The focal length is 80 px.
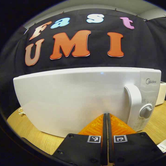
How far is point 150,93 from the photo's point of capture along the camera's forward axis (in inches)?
4.39

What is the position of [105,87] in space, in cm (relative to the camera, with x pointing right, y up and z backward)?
(3.9, -0.9, -12.3)

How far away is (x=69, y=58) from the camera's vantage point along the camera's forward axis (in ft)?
2.02

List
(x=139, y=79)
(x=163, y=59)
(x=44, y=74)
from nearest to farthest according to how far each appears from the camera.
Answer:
(x=139, y=79)
(x=44, y=74)
(x=163, y=59)

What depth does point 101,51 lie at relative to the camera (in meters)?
0.55

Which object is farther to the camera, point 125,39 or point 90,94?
point 125,39

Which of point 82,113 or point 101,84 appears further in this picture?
point 82,113

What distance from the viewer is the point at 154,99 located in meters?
0.11

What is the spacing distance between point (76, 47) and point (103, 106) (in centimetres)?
61.1

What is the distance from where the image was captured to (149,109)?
10.5cm

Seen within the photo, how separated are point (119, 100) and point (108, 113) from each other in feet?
0.12

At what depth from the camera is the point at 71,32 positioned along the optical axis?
0.55 m

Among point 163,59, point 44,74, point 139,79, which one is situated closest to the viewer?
point 139,79

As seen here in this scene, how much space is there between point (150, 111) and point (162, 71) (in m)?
0.70

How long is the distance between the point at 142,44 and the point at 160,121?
2.415 ft

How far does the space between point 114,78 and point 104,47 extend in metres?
0.55

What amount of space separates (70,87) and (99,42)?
1.953ft

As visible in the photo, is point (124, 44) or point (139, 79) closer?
point (139, 79)

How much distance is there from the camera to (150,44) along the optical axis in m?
0.40

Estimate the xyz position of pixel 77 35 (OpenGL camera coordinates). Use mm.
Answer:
(-87, 494, -552)

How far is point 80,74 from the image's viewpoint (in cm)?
12.4

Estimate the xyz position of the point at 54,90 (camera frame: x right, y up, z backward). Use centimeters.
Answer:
(-5.6, -1.6, -13.8)

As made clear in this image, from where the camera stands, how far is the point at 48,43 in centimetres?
58.5
